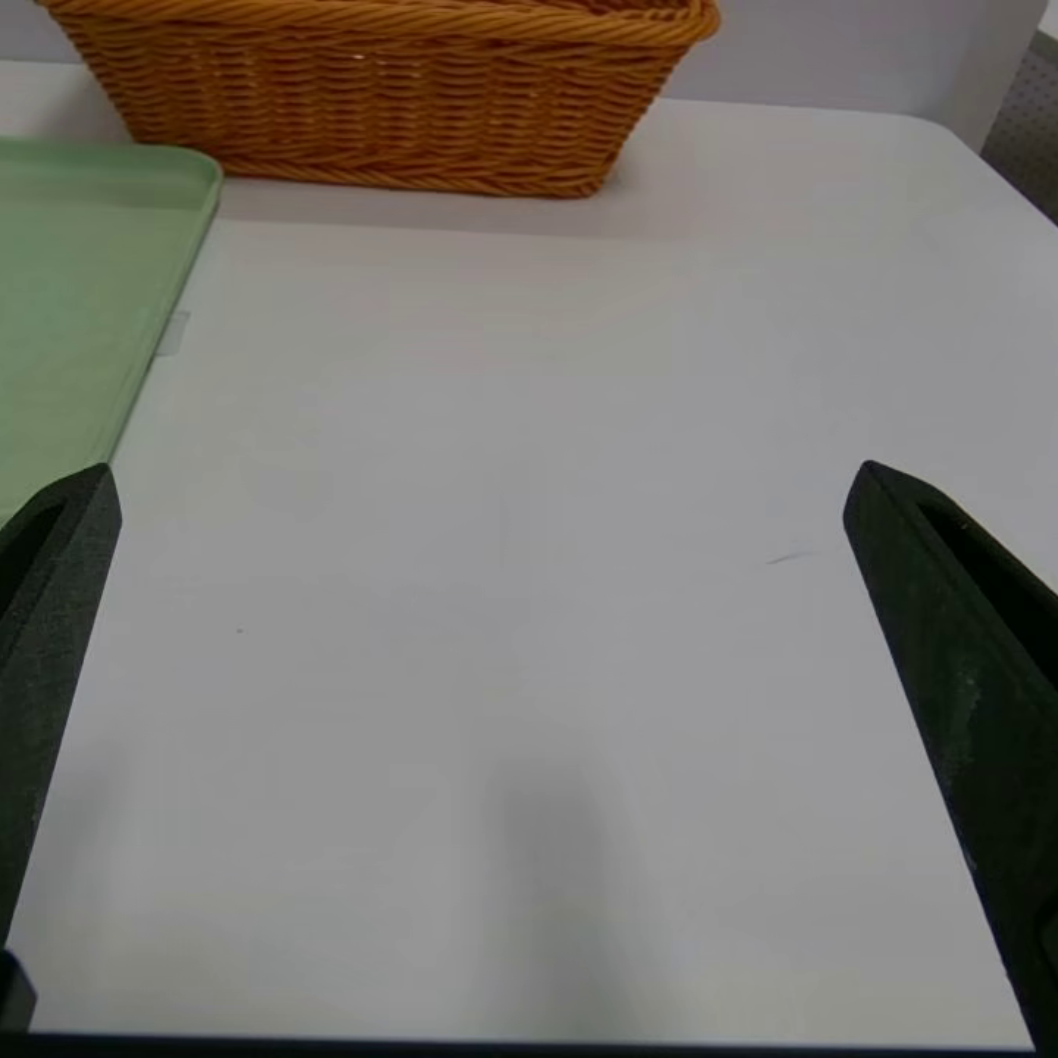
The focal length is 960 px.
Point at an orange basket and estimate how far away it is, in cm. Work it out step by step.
Location: (484, 97)
Opposite edges: (110, 99), (653, 99)
Apparent size = 653 - 110 = 543 px
Real size ≈ 23.9 cm
Distance = focal length × real size / apparent size = 960 × 23.9 / 543 = 42.3 cm
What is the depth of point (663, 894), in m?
0.194
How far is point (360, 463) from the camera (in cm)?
29.5
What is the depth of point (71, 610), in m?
0.102
